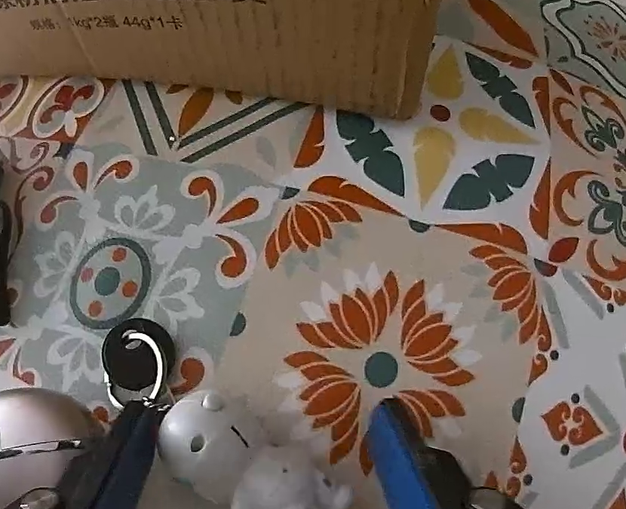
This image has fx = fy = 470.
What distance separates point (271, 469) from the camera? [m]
Looks like 0.100 m.
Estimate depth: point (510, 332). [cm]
13.3 cm or so.
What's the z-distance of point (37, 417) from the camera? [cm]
Looks like 9.9 cm.
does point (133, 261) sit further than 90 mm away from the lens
yep
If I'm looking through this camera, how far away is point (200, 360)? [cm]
Estimated at 13.2 cm.
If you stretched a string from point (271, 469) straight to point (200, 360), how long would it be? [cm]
Around 4.4 cm.
